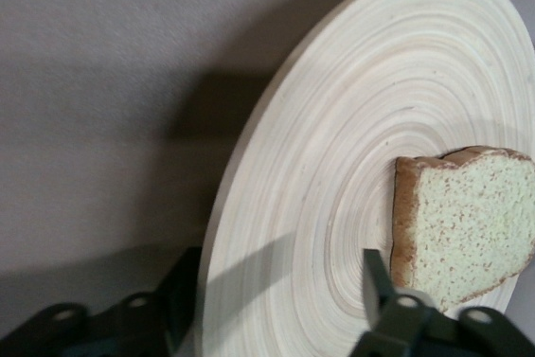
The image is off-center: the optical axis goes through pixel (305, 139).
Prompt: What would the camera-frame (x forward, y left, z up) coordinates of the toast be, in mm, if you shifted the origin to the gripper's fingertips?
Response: 88, -123, 3

